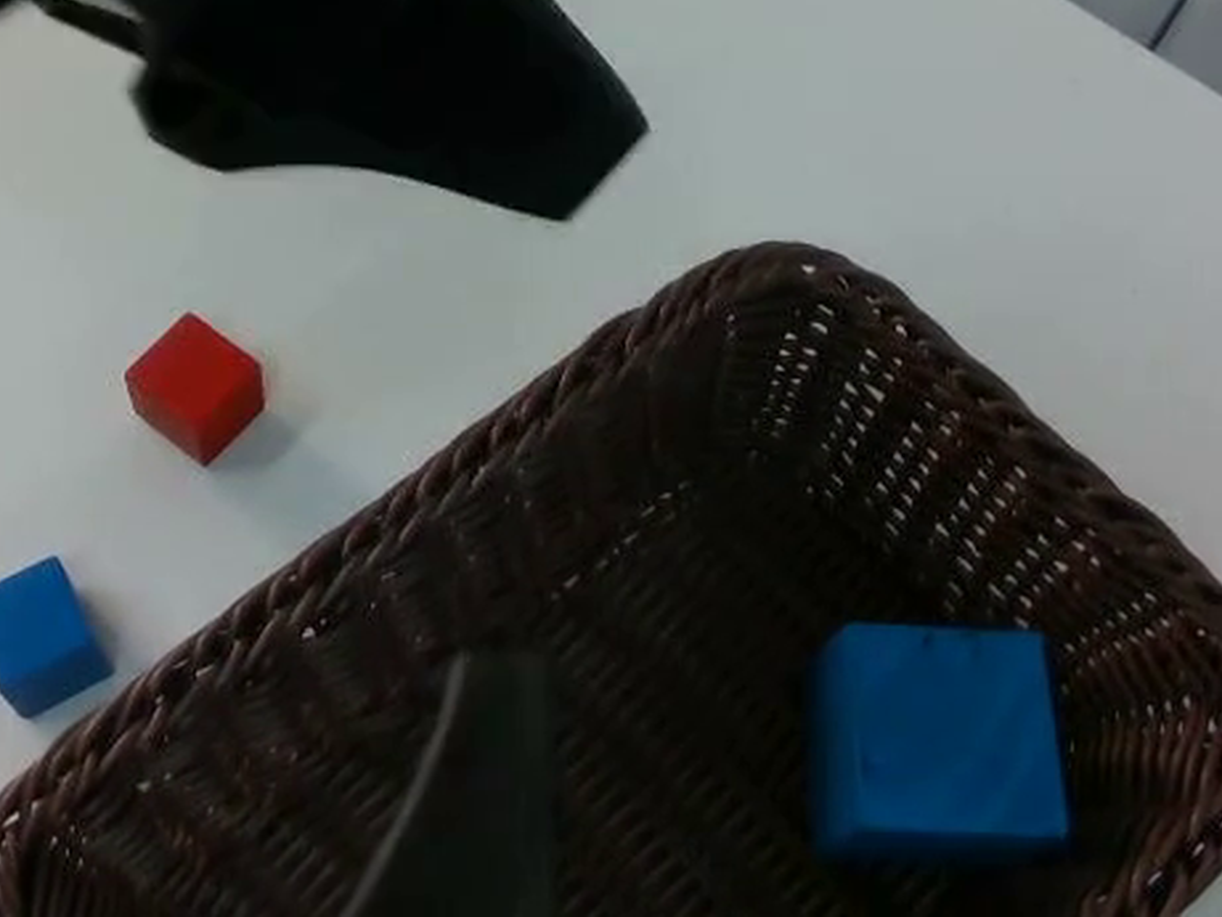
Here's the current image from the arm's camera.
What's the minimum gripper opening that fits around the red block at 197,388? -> 37 millimetres.
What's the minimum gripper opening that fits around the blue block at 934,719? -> 59 millimetres.
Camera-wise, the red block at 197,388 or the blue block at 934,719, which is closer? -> The blue block.
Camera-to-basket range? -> 490 millimetres.
